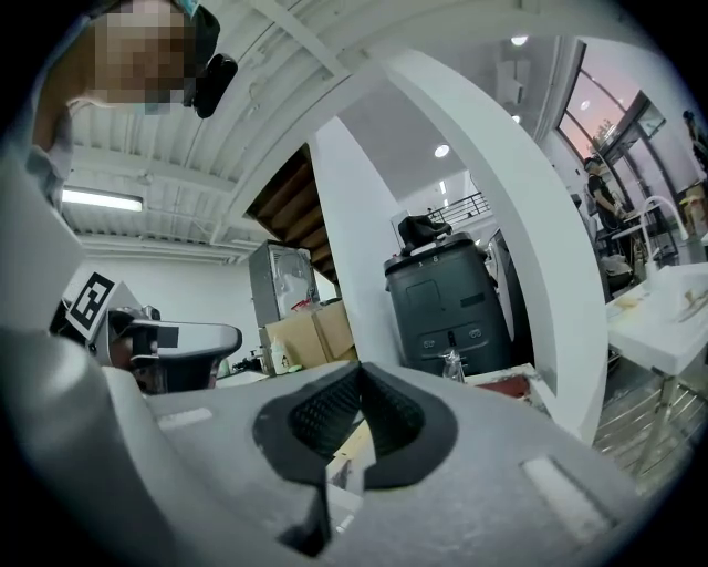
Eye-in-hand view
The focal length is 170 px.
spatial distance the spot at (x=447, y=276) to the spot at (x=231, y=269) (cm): 349
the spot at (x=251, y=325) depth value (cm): 275
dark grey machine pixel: (x=448, y=305)
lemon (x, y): not in view
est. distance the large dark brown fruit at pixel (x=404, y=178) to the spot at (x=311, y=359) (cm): not visible
